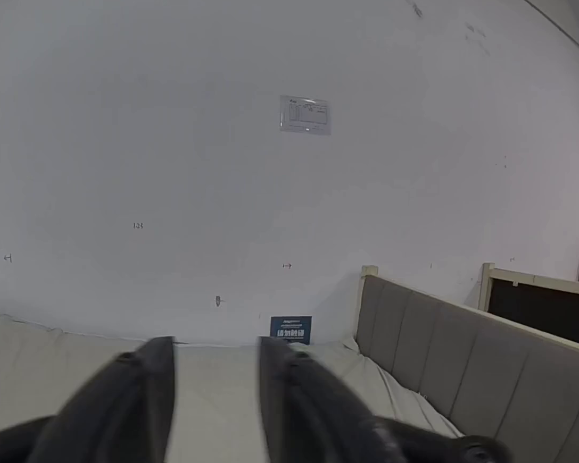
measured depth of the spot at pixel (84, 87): 0.99 metres
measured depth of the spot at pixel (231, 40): 1.15 metres
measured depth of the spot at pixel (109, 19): 1.00 metres
